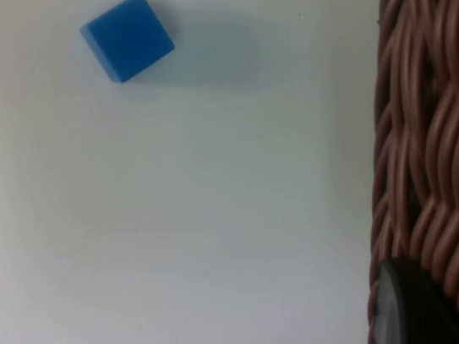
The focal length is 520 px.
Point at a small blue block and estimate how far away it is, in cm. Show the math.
Location: (127, 39)
Edge pixels: (97, 58), (158, 20)
Size in the image = √((158 − 97)² + (58 − 20)²) = 72 px
Physical size ≈ 3.4 cm
Distance from the camera = focal length × physical size ÷ size in the image = 520 × 3.4 ÷ 72 = 24.6 cm
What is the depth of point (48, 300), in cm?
26.2
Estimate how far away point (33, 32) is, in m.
0.25
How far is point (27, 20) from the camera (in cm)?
24.7
